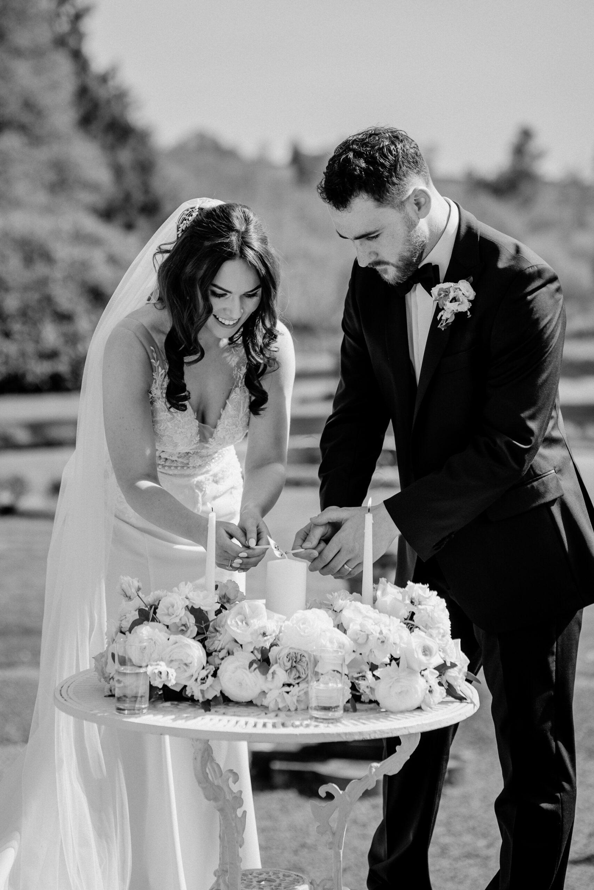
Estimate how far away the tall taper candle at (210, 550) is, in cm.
233.0
